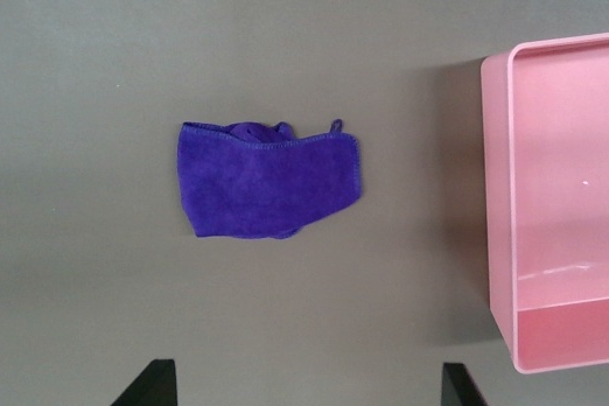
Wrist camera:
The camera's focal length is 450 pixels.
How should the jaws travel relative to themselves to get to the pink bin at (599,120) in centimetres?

28.6 cm to the right, 11.5 cm up, 32.7 cm forward.

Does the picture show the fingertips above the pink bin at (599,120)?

No.

